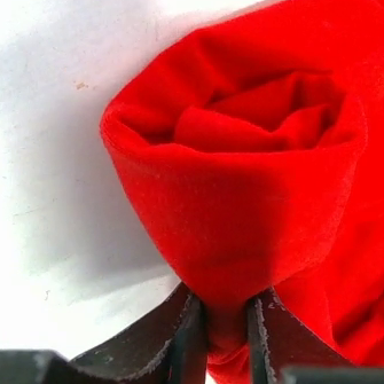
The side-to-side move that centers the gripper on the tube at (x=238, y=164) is 0.4 cm right.
